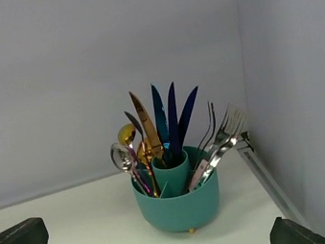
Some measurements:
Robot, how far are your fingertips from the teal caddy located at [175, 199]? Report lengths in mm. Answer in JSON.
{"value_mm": 446}
